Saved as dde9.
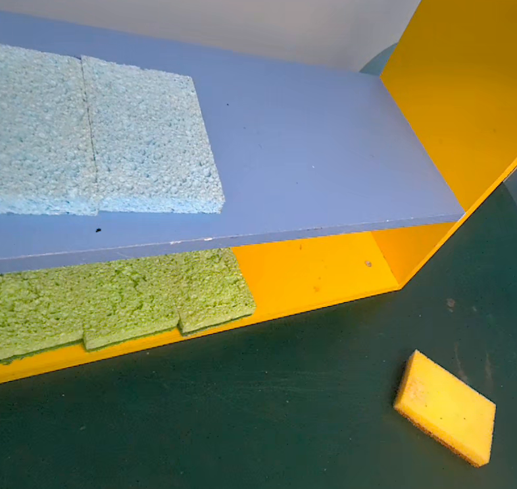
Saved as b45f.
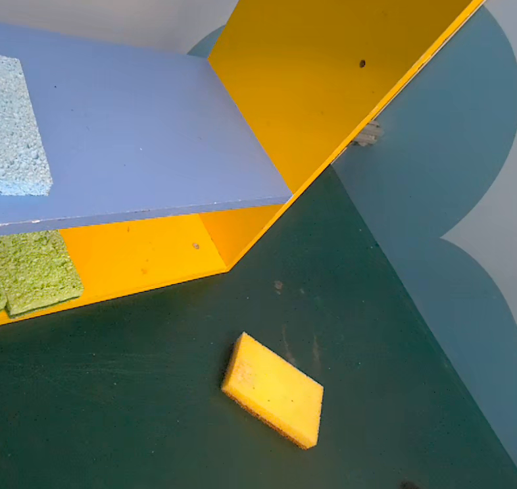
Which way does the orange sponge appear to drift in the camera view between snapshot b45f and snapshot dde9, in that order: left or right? Right
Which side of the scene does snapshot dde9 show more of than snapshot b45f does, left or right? Left
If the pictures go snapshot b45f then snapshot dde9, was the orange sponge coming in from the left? Yes
